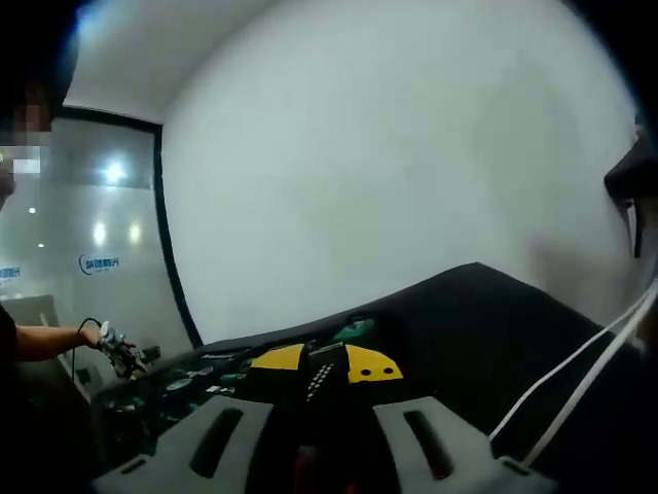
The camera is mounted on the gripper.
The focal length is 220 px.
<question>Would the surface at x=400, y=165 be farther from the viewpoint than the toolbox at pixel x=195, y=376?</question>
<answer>yep</answer>
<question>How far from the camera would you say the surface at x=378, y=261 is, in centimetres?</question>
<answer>58.2 centimetres</answer>
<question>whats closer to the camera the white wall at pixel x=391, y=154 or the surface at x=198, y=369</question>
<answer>the surface at x=198, y=369</answer>
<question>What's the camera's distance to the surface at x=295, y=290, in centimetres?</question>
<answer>69.1 centimetres</answer>
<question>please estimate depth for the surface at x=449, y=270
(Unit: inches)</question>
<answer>19.9 inches</answer>
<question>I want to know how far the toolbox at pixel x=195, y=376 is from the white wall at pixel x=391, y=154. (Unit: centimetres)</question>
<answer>68.5 centimetres</answer>
